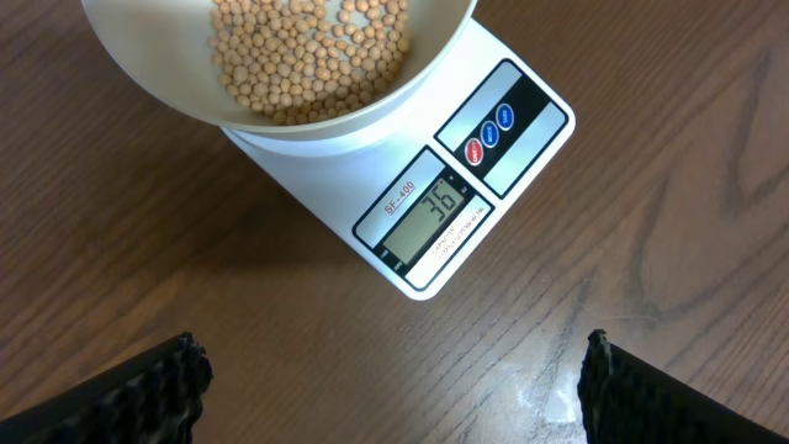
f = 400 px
The red button at pixel (475, 152) — depth in cm? Round it.
24 cm.
I'd like to know the width of the display at pixel (439, 204). Measure in cm. Round it.
2 cm.
Give me a length estimate for the display at pixel (439, 204). Measure in cm. Round it.
5 cm.
Give the 3D distance separating the display at pixel (439, 204) and the red button at pixel (475, 152). Measure in cm. Round it.
4 cm.
